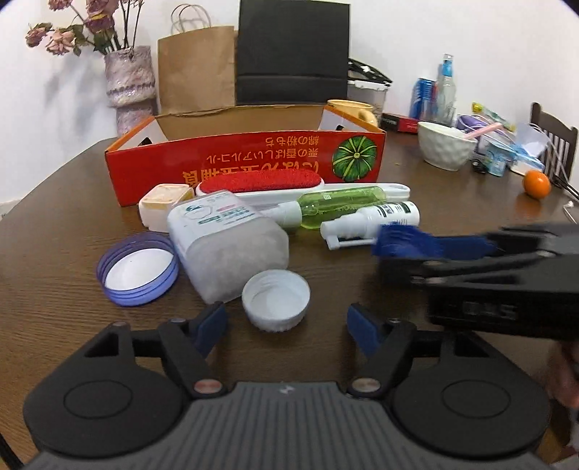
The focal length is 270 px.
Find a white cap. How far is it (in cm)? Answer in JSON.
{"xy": [276, 296], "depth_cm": 16.5}
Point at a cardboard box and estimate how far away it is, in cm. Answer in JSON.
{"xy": [190, 149], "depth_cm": 25.6}
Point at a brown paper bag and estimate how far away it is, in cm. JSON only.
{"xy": [195, 61], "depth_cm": 51.2}
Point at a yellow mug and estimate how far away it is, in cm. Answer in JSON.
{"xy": [358, 110], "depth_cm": 45.8}
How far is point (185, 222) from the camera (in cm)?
17.3
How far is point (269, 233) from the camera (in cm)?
17.3
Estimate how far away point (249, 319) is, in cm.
15.6
